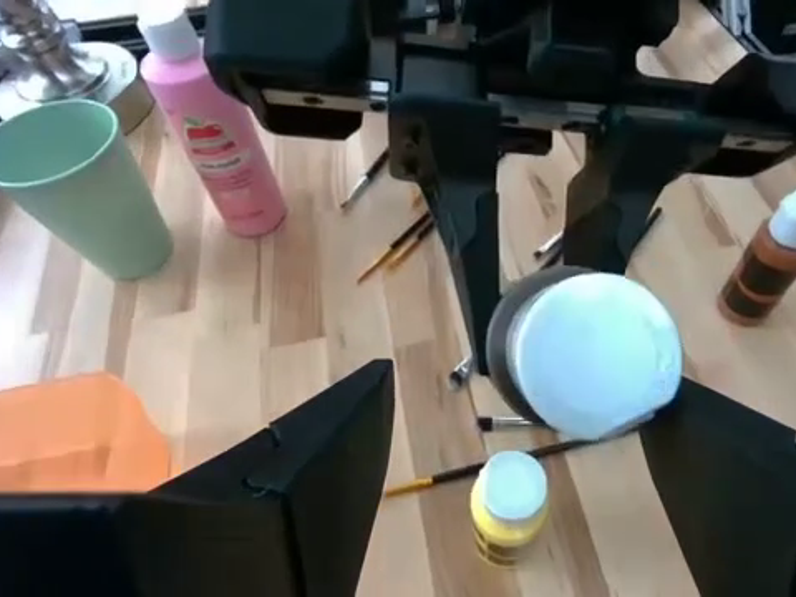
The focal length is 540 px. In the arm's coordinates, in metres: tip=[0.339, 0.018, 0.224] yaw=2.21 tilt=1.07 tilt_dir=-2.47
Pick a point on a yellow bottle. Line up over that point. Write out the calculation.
Yellow bottle: at (508, 496)
Spot straight below the gripper: (519, 397)
Error right in the image ~ -0.004 m
Error up in the image ~ 0.024 m (as if seen from straight overhead; perspective puts the point's pixel below the landing spot)
Image right, in the arm's axes = (cos(yaw), sin(yaw)) = (cos(2.21), sin(2.21)) = (-0.597, 0.803)
Image up, in the arm's axes = (-sin(yaw), cos(yaw)) = (-0.803, -0.597)
Move = error right * image right + error up * image up = -0.004 * (-0.597, 0.803) + 0.024 * (-0.803, -0.597) = (-0.017, -0.018) m
Target = tip + move = (0.339, 0.018) + (-0.017, -0.018) = (0.322, 0.000) m
Length of the move = sqrt((-0.017)**2 + (-0.018)**2) = 0.025 m
Lined up before moving (within 0.02 m)? 0.025 >= 0.02, so no
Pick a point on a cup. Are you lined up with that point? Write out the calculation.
Cup: at (52, 156)
Spot straight below the gripper: (519, 397)
Error right in the image ~ -0.301 m
Error up in the image ~ 0.257 m
Image right, in the arm's axes = (cos(yaw), sin(yaw)) = (cos(2.21), sin(2.21)) = (-0.597, 0.803)
Image up, in the arm's axes = (-sin(yaw), cos(yaw)) = (-0.803, -0.597)
Move = error right * image right + error up * image up = -0.301 * (-0.597, 0.803) + 0.257 * (-0.803, -0.597) = (-0.027, -0.395) m
Target = tip + move = (0.339, 0.018) + (-0.027, -0.395) = (0.312, -0.377) m
Length of the move = sqrt((-0.027)**2 + (-0.395)**2) = 0.396 m
Lined up (within 0.02 m)? 0.396 >= 0.02, so no
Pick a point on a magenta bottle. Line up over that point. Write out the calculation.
Magenta bottle: at (209, 121)
Spot straight below the gripper: (519, 397)
Error right in the image ~ -0.179 m
Error up in the image ~ 0.252 m
Image right, in the arm's axes = (cos(yaw), sin(yaw)) = (cos(2.21), sin(2.21)) = (-0.597, 0.803)
Image up, in the arm's axes = (-sin(yaw), cos(yaw)) = (-0.803, -0.597)
Move = error right * image right + error up * image up = -0.179 * (-0.597, 0.803) + 0.252 * (-0.803, -0.597) = (-0.095, -0.294) m
Target = tip + move = (0.339, 0.018) + (-0.095, -0.294) = (0.244, -0.276) m
Length of the move = sqrt((-0.095)**2 + (-0.294)**2) = 0.309 m
Lined up before moving (within 0.02 m)? 0.309 >= 0.02, so no
